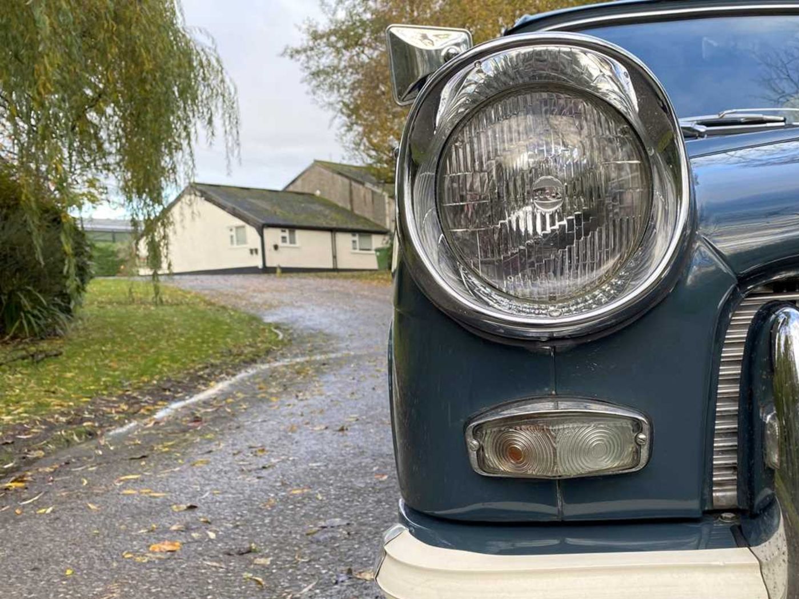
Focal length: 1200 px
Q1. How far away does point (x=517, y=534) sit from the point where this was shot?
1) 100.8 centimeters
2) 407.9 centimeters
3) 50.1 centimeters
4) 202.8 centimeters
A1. 1) 100.8 centimeters

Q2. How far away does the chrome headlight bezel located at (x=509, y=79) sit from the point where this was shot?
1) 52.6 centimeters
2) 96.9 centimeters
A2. 2) 96.9 centimeters

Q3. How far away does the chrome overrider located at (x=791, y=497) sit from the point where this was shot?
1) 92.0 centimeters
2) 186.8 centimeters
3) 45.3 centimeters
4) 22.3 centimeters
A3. 1) 92.0 centimeters

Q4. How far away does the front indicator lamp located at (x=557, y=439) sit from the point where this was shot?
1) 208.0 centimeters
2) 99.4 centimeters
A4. 2) 99.4 centimeters

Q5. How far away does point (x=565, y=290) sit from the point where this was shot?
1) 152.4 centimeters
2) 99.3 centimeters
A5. 2) 99.3 centimeters

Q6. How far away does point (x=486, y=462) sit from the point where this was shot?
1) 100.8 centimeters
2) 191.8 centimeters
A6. 1) 100.8 centimeters

